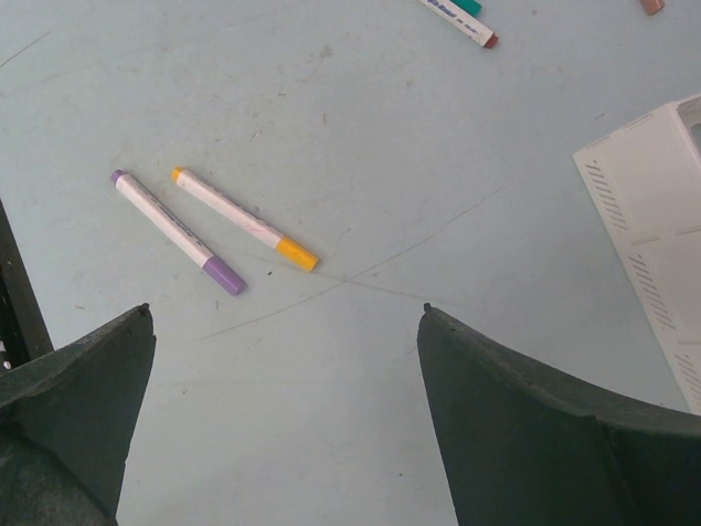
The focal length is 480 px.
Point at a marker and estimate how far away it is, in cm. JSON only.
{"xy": [131, 189], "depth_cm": 33.6}
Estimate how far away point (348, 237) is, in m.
0.358
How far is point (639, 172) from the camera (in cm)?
33.6
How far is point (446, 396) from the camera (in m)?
0.121
